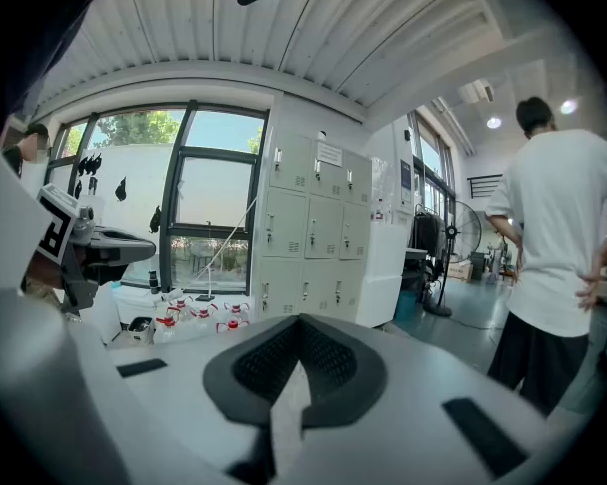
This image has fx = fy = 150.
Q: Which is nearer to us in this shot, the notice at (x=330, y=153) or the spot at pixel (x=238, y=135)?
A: notice at (x=330, y=153)
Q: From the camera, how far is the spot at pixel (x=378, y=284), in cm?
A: 126.6
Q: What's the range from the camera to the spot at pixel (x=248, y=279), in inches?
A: 61.7
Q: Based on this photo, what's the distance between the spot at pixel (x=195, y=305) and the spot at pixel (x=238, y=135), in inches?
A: 71.4
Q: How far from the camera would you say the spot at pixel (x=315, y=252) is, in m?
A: 1.058
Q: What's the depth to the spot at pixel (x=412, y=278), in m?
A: 1.921
